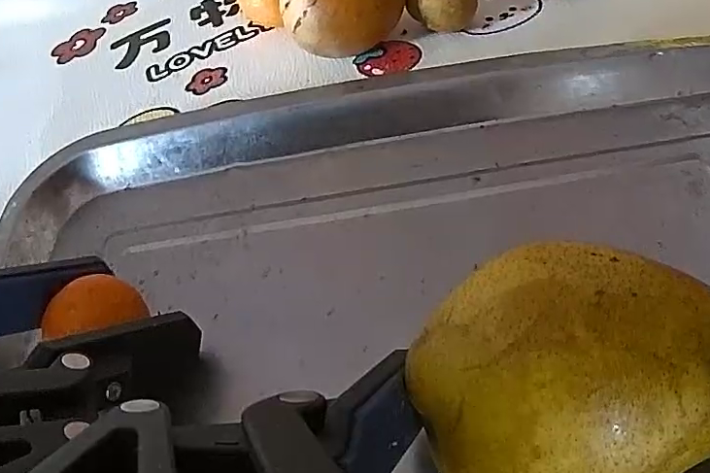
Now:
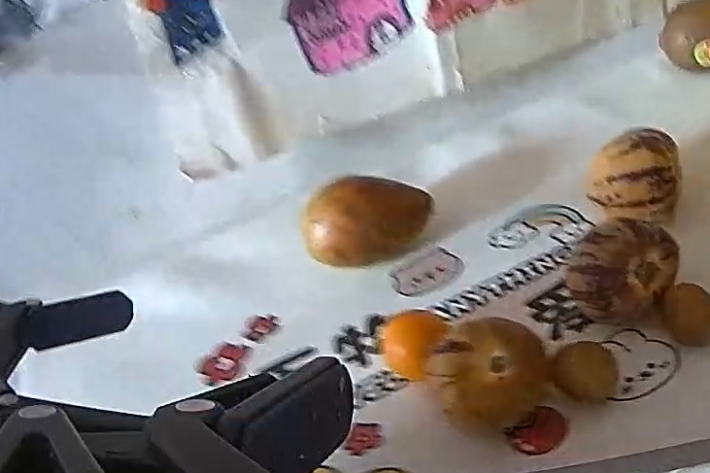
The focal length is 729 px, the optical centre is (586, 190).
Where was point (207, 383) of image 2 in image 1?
[60, 64]
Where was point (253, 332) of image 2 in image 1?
[112, 17]
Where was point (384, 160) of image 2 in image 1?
out of view
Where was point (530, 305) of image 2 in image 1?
out of view
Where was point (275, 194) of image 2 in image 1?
out of view
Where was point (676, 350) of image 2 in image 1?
out of view
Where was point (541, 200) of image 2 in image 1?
out of view
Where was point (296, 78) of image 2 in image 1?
out of view
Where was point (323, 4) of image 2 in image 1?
out of view
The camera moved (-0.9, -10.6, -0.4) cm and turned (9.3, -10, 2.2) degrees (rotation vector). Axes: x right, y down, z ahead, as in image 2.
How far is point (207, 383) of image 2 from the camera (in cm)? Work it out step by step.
Same point in image 1: (60, 64)
Lens distortion: too large to triangulate
Depth by eye ≈ 34.1 cm
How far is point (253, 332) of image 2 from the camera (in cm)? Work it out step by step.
Same point in image 1: (112, 17)
Lens distortion: too large to triangulate
Depth by eye ≈ 36.9 cm
